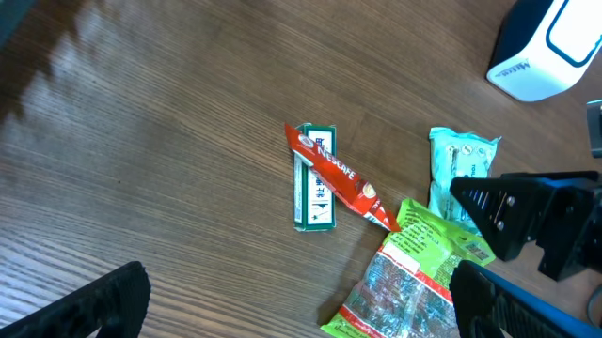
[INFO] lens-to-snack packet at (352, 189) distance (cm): 28
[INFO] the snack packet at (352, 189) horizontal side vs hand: right
